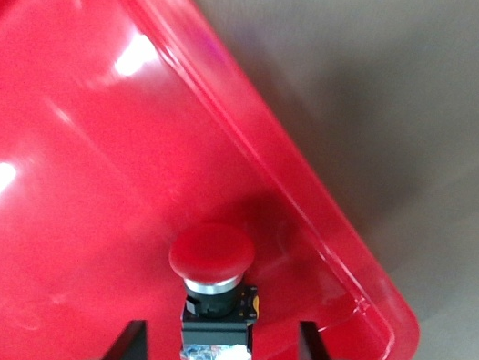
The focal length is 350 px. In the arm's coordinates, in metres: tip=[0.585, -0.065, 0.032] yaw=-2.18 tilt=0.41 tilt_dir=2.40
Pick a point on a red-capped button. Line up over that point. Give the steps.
Red-capped button: at (212, 252)
Where the gripper would land: (224, 326)
Error right in the image ~ -0.004 m
Error up in the image ~ 0.037 m
Image right, in the arm's axes = (cos(yaw), sin(yaw)) = (cos(-2.18), sin(-2.18)) = (-0.572, -0.820)
Image up, in the arm's axes = (-sin(yaw), cos(yaw)) = (0.820, -0.572)
Move = error right * image right + error up * image up = -0.004 * (-0.572, -0.820) + 0.037 * (0.820, -0.572) = (0.033, -0.018) m
New position = tip + move = (0.585, -0.065) + (0.033, -0.018) = (0.618, -0.083) m
Length of the move = sqrt(0.033**2 + (-0.018)**2) = 0.038 m
Lined up before the move (within 0.02 m)? 0.038 >= 0.02, so no
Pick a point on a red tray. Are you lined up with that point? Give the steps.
Red tray: at (111, 130)
Where the gripper would land: (224, 326)
Error right in the image ~ -0.050 m
Error up in the image ~ 0.087 m
Image right, in the arm's axes = (cos(yaw), sin(yaw)) = (cos(-2.18), sin(-2.18)) = (-0.572, -0.820)
Image up, in the arm's axes = (-sin(yaw), cos(yaw)) = (0.820, -0.572)
Move = error right * image right + error up * image up = -0.050 * (-0.572, -0.820) + 0.087 * (0.820, -0.572) = (0.100, -0.009) m
New position = tip + move = (0.585, -0.065) + (0.100, -0.009) = (0.685, -0.074) m
Length of the move = sqrt(0.100**2 + (-0.009)**2) = 0.100 m
Lined up (within 0.02 m)? 0.100 >= 0.02, so no
